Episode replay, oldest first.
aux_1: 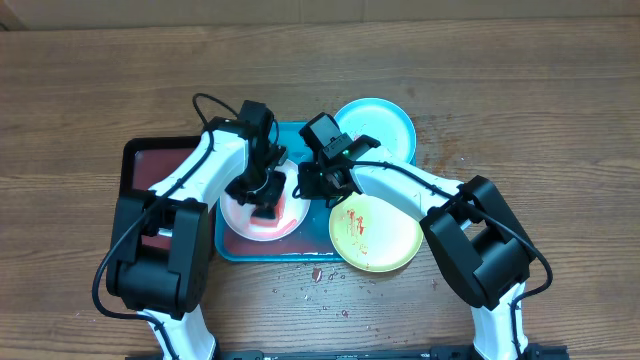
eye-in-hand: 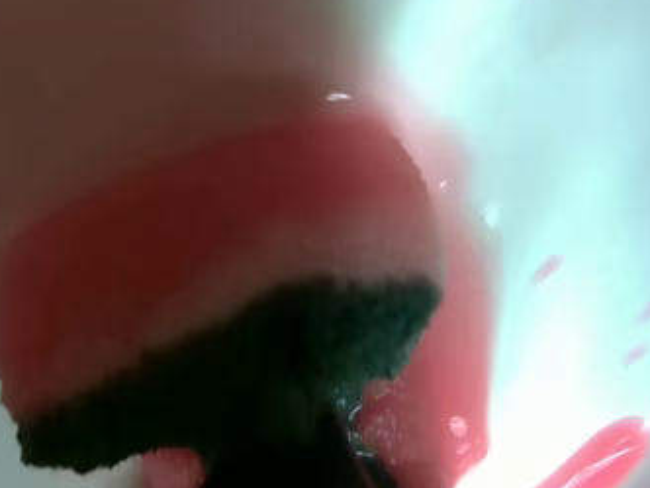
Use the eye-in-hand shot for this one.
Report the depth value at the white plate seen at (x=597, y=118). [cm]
8.7 centimeters

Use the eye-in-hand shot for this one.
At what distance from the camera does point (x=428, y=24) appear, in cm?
7.7 centimeters

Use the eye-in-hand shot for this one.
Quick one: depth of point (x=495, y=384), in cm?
11.1 centimeters

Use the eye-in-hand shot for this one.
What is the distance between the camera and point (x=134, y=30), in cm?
7.0 centimeters

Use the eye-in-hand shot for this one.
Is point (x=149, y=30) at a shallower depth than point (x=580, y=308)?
yes

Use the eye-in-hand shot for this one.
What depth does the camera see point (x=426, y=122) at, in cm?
8.4 centimeters

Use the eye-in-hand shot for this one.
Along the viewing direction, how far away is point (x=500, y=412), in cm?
11.5 centimeters

